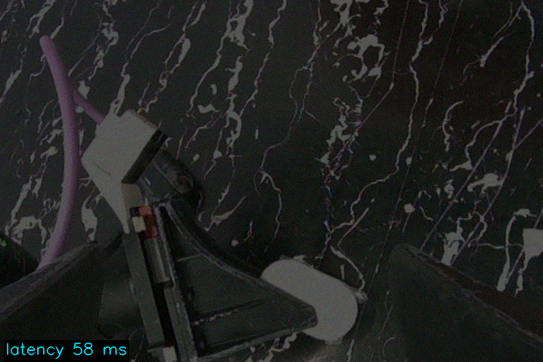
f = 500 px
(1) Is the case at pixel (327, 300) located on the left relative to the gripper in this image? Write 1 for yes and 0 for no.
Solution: 0
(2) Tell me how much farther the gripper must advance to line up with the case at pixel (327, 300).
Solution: 7.3 cm or so.
